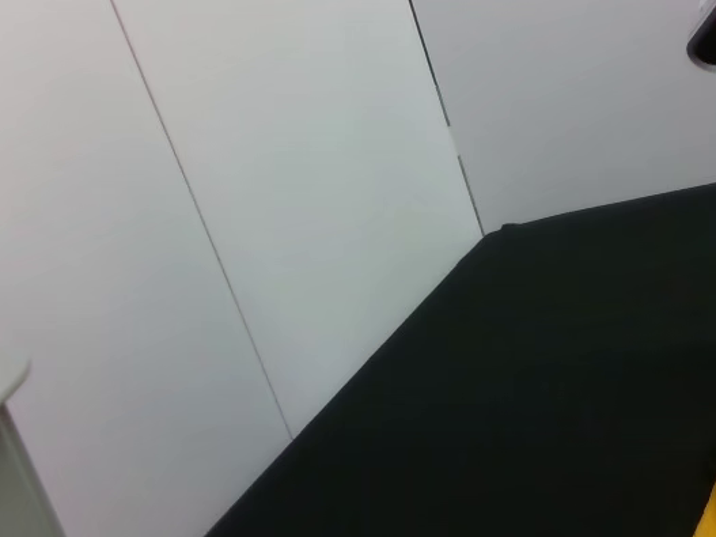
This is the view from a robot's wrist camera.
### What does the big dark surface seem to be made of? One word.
Fabric

### The spot at [0, 257] and the spot at [447, 355]: which one is nearer to the camera?
the spot at [0, 257]

### which of the spot at [690, 162] and the wall panels near [281, 150] does the camera see from farther away
the spot at [690, 162]

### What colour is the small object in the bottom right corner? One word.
Yellow

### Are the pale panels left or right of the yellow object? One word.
Left

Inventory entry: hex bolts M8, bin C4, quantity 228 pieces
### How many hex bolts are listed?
The entry lists 228 hex bolts.

### Between the wall panels near [281, 150] and the spot at [0, 257], how far is it, in cm?
about 23.6 cm

### Given 150 cm, is the spot at [356, 177] nearer the camera than that?
yes

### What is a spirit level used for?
A spirit level is used to check whether a surface is level or plumb.

